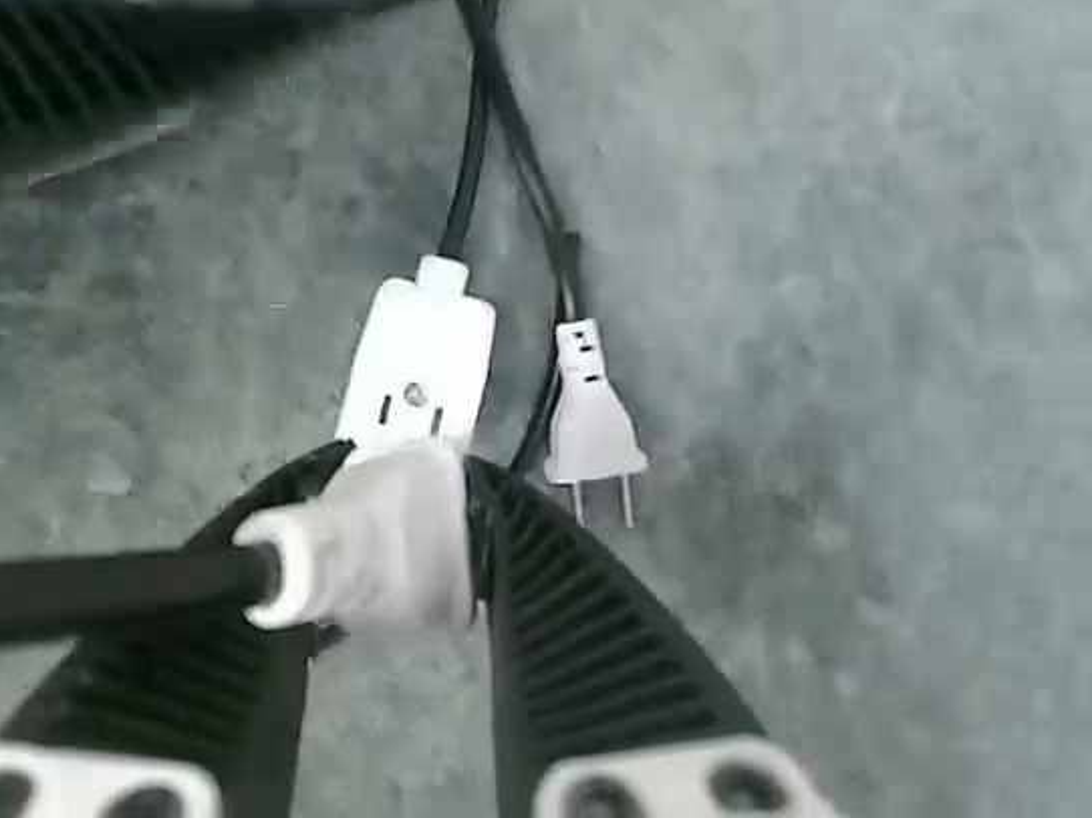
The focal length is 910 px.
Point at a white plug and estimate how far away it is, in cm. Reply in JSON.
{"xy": [418, 375], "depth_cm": 20.3}
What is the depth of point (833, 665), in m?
0.24
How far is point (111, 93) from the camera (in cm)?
9.0
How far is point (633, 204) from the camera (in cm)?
23.4
